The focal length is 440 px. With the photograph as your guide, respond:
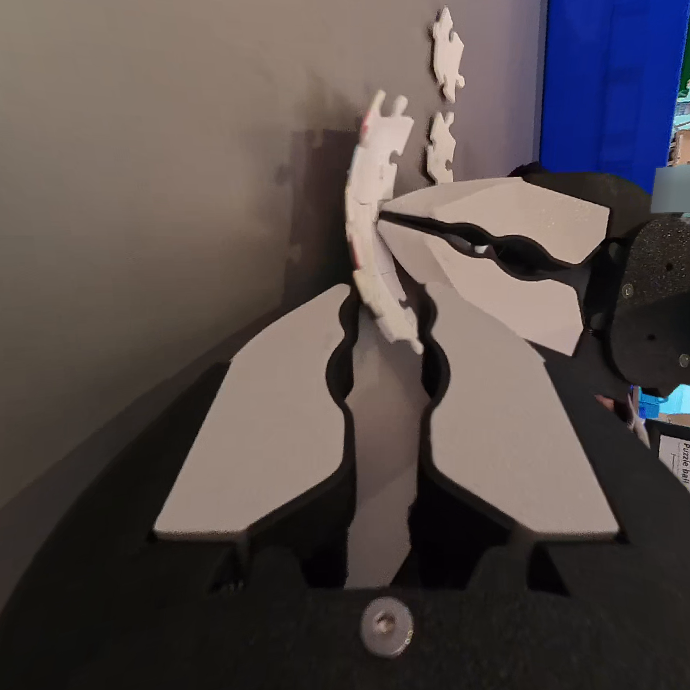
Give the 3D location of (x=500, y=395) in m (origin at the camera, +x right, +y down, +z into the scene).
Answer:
(0.031, 0.010, 0.083)

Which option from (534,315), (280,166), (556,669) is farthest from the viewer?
(534,315)

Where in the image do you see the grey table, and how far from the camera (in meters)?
(125, 81), 0.087 meters

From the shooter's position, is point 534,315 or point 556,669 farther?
point 534,315

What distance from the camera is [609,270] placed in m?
0.171

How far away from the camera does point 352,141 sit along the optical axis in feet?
0.488

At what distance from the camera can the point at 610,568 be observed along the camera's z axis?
0.184ft

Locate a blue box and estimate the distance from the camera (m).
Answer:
(617,24), 0.309 m

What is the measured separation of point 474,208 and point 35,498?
0.146 metres

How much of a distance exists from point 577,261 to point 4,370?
0.175 metres

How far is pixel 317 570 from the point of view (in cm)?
16.9

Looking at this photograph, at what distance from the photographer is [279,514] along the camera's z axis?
68mm

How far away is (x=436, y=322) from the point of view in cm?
10.5

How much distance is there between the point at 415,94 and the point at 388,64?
2.5 cm

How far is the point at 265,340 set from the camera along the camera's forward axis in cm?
10.3

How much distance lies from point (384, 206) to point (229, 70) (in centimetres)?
6.6

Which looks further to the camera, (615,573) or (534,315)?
(534,315)

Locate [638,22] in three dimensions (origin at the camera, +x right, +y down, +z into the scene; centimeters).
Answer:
(22.7, -25.0, 30.0)

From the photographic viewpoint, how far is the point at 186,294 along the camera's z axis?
0.347 ft
